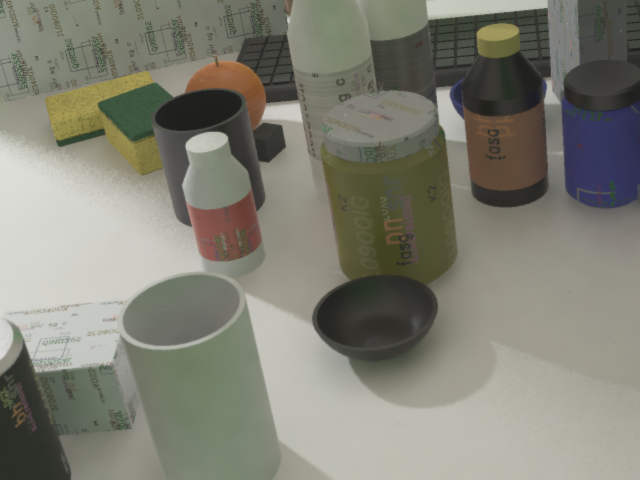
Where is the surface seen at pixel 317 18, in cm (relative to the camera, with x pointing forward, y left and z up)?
(84.4, 0.2, 15.8)

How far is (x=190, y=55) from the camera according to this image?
1.209m

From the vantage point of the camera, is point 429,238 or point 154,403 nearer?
point 154,403

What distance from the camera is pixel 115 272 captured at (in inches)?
35.14

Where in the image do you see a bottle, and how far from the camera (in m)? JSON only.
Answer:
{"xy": [504, 122], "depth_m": 0.847}

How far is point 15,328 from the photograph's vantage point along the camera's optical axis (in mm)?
654

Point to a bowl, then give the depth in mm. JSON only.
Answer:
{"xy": [375, 316], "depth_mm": 788}

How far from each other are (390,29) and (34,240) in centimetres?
33.1

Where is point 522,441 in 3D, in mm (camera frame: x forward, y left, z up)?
(673, -115, -115)

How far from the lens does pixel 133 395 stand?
0.745m

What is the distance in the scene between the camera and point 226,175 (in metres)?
0.826

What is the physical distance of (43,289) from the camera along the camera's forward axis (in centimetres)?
88.8

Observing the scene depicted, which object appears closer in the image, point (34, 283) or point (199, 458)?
point (199, 458)

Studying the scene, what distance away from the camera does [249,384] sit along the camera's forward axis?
2.102 feet

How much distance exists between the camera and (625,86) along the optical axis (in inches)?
32.04

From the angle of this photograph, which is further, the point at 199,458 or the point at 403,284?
the point at 403,284

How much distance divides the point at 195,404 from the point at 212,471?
0.048 meters

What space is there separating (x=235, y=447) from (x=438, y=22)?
2.079 ft
